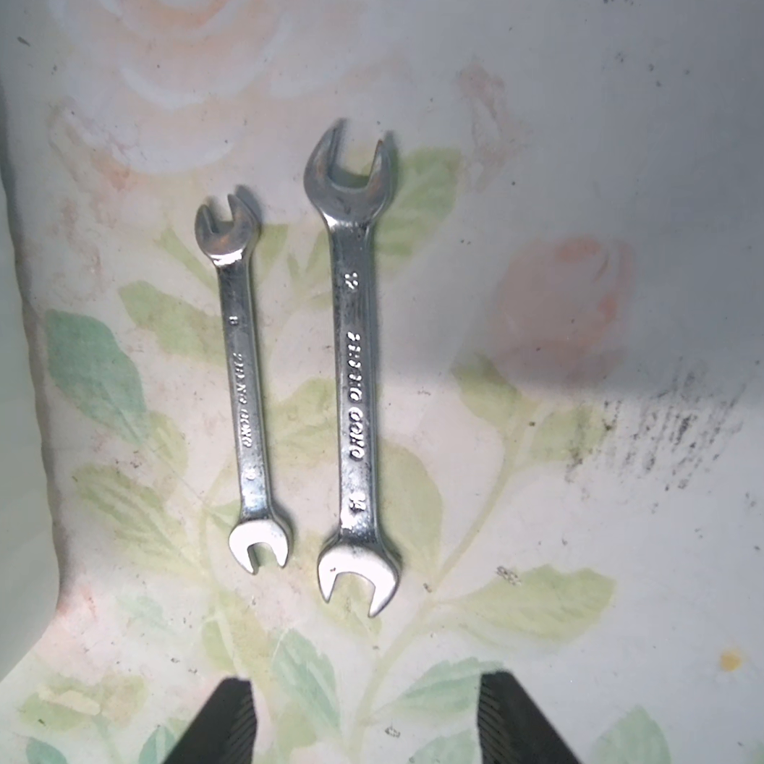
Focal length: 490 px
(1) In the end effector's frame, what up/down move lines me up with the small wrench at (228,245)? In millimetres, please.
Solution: up 62mm
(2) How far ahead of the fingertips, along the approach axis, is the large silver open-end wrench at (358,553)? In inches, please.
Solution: roughly 2.8in
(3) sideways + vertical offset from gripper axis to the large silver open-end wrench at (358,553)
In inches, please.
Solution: right 0.1in / down 1.3in
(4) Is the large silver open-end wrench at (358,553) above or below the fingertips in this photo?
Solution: above
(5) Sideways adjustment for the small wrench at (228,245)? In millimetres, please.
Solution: left 41mm
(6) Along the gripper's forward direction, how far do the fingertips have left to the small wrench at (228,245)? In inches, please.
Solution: roughly 4.0in
